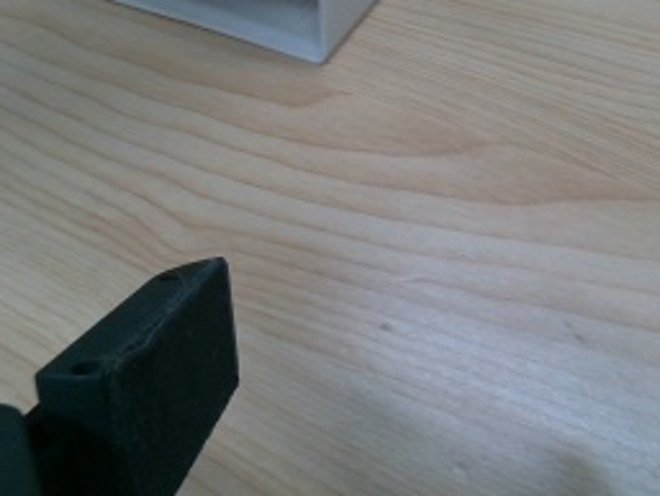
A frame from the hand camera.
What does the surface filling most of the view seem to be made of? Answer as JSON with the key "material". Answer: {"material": "wood or wood-look laminate"}
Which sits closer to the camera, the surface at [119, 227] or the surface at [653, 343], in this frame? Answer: surface at [653, 343]
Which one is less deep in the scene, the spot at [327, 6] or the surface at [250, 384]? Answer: surface at [250, 384]
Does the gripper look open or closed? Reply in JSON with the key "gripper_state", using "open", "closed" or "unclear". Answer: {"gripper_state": "unclear"}
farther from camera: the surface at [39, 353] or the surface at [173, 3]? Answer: surface at [173, 3]
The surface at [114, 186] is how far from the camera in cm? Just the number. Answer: 17.5
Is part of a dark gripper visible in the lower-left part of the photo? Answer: Yes, part of a dark gripper is visible there.
